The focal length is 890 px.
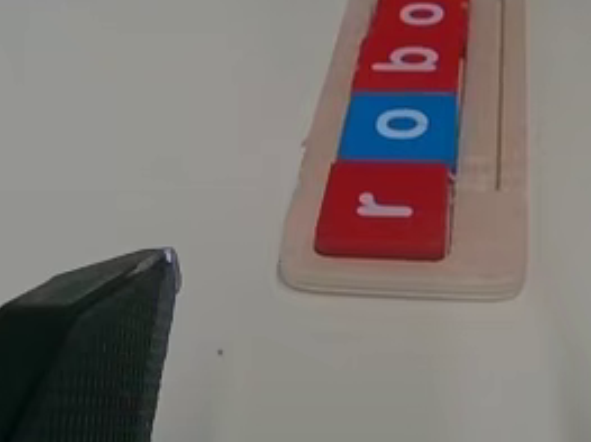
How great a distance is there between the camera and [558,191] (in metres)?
0.211

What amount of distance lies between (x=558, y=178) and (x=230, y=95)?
9.7 cm

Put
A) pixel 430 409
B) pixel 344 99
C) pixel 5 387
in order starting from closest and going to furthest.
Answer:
pixel 5 387 → pixel 430 409 → pixel 344 99

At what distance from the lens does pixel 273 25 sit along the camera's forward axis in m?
0.281

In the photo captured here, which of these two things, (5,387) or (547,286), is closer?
(5,387)

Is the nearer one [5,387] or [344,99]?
[5,387]

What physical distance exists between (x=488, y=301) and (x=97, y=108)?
0.130m

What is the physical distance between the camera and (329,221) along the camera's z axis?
19.8cm

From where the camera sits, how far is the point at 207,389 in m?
0.182

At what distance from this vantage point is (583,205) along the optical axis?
0.676 feet

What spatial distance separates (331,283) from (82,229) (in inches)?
2.64

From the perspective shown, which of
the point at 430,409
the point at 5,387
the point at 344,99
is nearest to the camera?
the point at 5,387

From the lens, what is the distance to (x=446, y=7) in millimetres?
256

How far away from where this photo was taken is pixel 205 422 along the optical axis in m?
0.176

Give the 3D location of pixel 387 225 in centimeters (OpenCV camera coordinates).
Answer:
(2.1, 0.1, 19.5)

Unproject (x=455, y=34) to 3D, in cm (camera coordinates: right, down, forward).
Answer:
(4.5, -5.3, 24.4)

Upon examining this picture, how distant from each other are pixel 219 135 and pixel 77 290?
16.1 centimetres

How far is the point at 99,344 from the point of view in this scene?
0.273ft

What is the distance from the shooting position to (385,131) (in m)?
0.216

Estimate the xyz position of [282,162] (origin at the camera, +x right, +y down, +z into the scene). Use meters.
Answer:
(-0.003, -0.015, 0.234)

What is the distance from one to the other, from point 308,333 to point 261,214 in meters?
0.041

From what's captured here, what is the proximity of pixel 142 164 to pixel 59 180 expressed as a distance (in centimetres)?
2.1

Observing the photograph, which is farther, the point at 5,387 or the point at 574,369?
the point at 574,369
